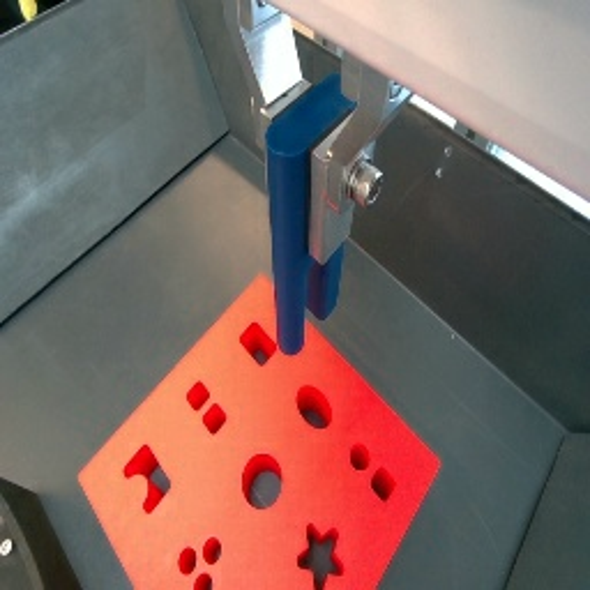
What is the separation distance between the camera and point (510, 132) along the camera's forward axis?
0.06 metres

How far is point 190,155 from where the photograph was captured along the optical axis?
546mm

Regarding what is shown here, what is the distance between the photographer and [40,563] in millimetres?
287

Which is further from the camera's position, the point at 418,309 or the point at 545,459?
the point at 418,309

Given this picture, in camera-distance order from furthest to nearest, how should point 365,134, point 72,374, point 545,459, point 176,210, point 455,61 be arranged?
point 176,210 > point 72,374 > point 545,459 > point 365,134 > point 455,61

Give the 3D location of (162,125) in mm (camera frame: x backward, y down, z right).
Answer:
(-517, -183, -182)

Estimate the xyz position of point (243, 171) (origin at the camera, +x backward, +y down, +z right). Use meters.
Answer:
(-0.542, -0.139, -0.068)

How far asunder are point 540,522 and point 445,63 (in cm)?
38.0

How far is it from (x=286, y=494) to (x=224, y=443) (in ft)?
0.21

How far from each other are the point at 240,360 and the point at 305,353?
2.55 inches

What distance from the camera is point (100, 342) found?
1.392 ft

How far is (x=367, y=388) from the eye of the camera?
13.63 inches

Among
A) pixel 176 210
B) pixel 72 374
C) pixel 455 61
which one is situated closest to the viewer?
pixel 455 61

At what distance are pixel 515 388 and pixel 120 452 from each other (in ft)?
1.35

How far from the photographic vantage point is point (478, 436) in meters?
0.37

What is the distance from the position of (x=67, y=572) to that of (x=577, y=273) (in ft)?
1.62

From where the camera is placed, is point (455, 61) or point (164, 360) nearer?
point (455, 61)

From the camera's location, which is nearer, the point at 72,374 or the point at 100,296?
the point at 72,374

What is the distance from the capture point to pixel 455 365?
0.41 meters

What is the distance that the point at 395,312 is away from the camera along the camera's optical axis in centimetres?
43.7

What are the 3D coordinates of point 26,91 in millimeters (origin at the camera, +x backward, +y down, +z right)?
(-417, -179, -306)

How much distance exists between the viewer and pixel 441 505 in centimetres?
34.7
